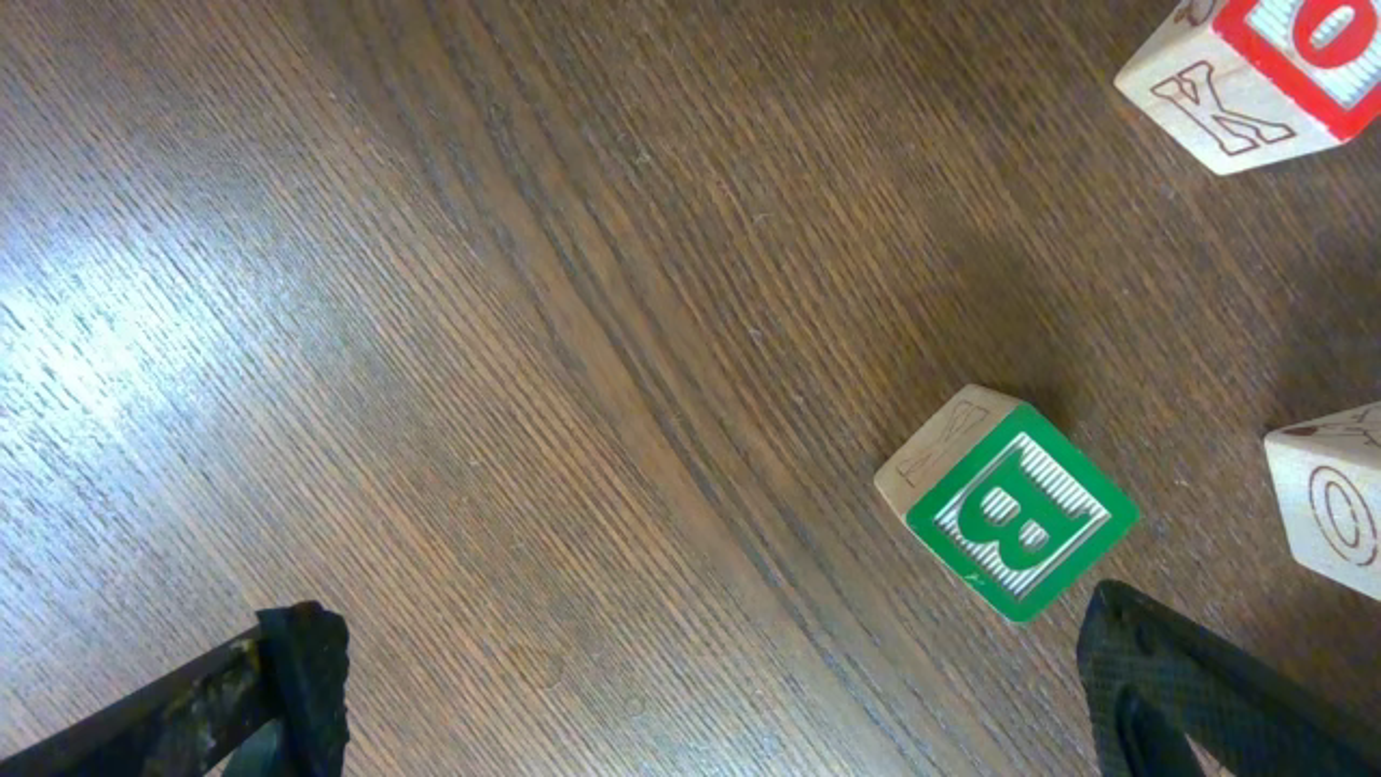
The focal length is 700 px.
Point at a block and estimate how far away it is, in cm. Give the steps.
Position in the image: (995, 488)
Opposite edges: (926, 422), (1078, 575)
Size in the image = sqrt((1078 - 926)^2 + (575 - 422)^2) = 216 px
Physical size: about 4.9 cm
Distance from the camera = focal length * physical size / size in the image = 700 * 4.9 / 216 = 15.9 cm
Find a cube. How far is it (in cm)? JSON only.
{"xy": [1321, 452], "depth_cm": 17.0}
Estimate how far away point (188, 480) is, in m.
0.200
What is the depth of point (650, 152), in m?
0.179
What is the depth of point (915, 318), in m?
0.180
